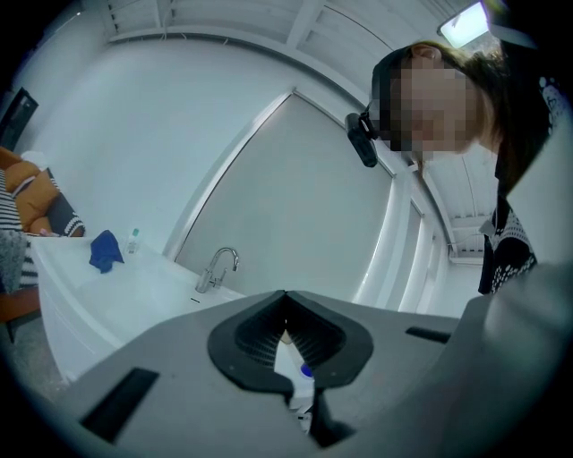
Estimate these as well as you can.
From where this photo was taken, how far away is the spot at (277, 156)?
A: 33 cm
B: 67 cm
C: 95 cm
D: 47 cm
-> C: 95 cm
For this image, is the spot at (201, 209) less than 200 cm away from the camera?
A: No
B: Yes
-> B: Yes
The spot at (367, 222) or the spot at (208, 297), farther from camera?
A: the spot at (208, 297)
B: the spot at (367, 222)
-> B: the spot at (367, 222)
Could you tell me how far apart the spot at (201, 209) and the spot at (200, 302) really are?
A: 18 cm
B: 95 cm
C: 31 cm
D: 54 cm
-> D: 54 cm
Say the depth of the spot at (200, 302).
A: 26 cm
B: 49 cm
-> B: 49 cm
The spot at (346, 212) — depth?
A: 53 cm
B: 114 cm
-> B: 114 cm
